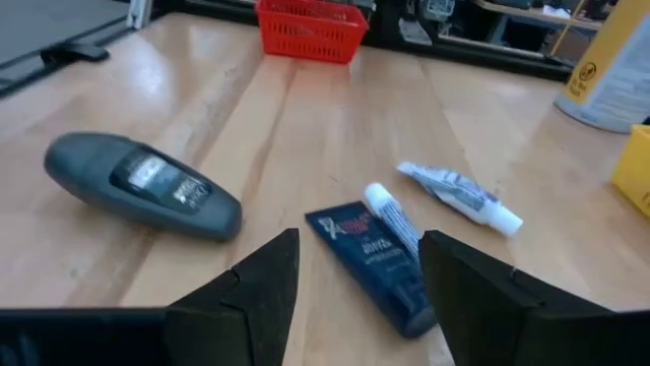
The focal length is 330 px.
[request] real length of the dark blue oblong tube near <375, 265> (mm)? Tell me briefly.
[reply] Probably 98 mm.
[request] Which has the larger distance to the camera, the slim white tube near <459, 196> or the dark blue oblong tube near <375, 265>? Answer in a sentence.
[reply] That's the slim white tube.
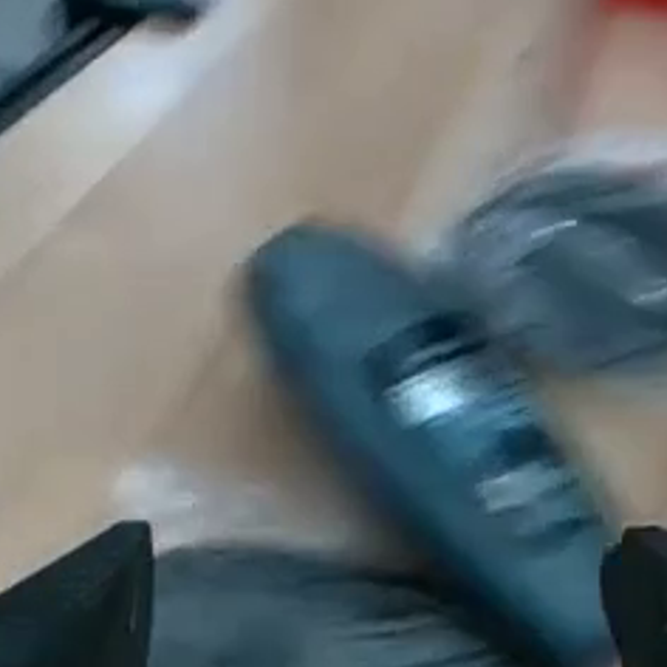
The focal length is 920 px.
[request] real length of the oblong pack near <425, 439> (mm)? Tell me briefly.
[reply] Probably 110 mm.
